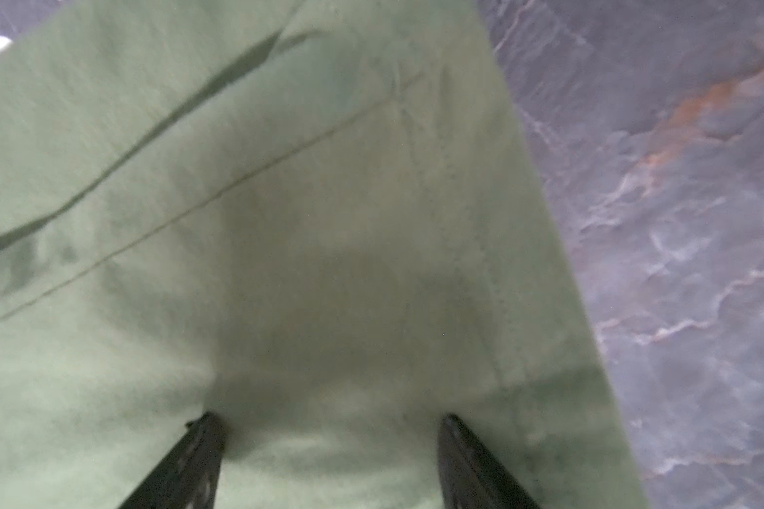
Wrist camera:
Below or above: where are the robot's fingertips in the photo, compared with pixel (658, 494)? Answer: Above.
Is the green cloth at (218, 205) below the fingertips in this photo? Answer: No.
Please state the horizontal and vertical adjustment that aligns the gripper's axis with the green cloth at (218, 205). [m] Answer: 0.028 m to the left; 0.057 m up.
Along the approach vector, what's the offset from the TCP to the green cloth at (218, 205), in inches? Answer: 0.7 in.
